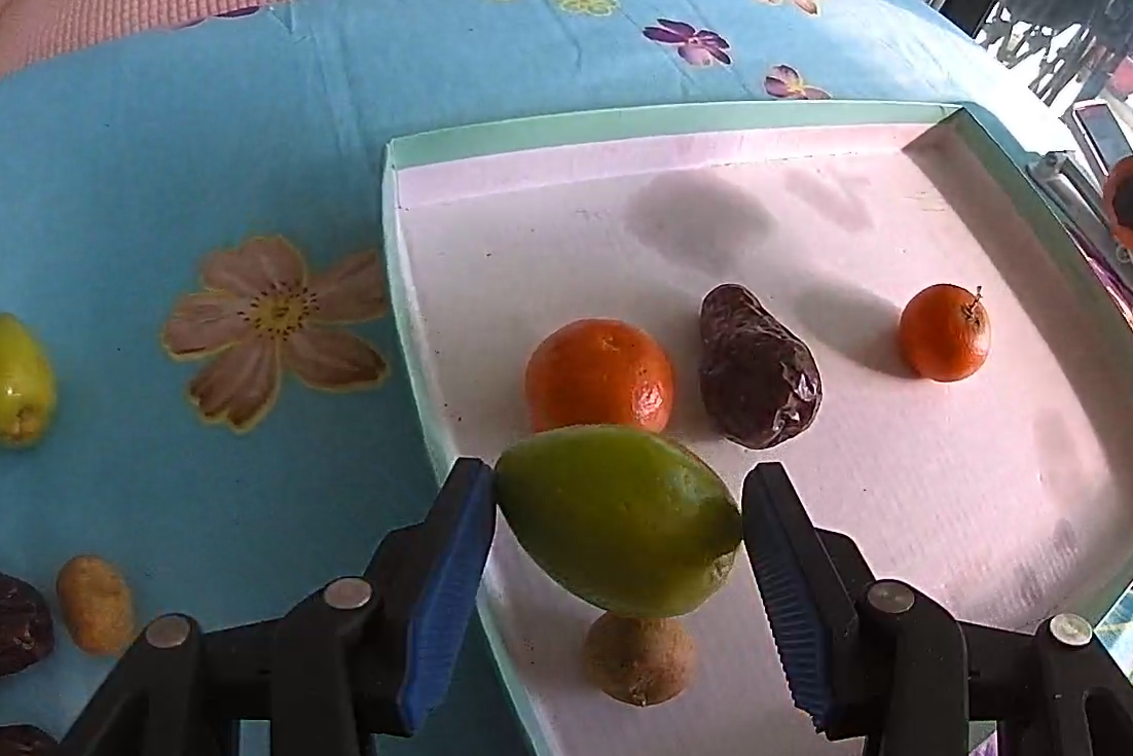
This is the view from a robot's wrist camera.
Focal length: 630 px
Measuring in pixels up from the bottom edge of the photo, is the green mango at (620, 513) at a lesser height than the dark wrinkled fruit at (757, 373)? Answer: yes
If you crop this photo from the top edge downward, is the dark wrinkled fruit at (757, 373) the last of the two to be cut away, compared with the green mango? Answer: no
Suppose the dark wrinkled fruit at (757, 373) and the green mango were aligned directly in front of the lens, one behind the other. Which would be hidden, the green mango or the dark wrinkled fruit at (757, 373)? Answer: the dark wrinkled fruit
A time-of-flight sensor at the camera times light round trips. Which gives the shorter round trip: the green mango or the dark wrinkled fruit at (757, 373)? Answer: the green mango
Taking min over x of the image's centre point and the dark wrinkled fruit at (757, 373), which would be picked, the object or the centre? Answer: the centre
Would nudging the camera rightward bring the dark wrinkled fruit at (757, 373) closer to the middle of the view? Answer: yes
